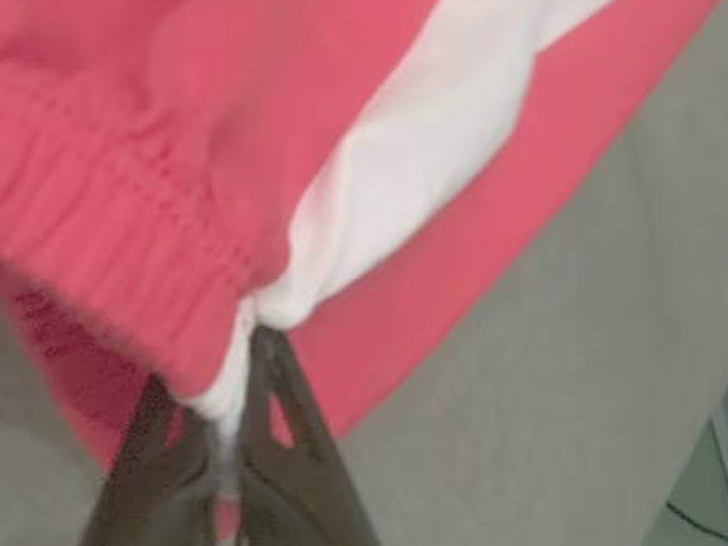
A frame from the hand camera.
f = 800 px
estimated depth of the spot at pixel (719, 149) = 51.1 centimeters.
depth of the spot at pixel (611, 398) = 36.6 centimeters.
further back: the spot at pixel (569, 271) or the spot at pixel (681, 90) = The spot at pixel (681, 90).
